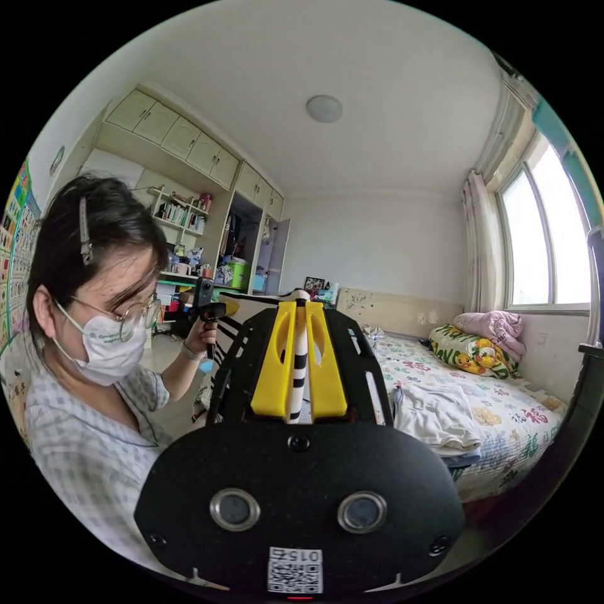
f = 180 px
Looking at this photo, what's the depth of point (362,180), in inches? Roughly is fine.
112in
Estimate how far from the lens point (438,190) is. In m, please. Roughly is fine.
2.31m
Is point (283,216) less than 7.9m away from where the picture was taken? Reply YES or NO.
YES
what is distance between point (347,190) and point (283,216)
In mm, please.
1556mm
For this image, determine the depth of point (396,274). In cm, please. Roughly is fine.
286cm
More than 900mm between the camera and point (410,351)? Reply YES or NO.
YES
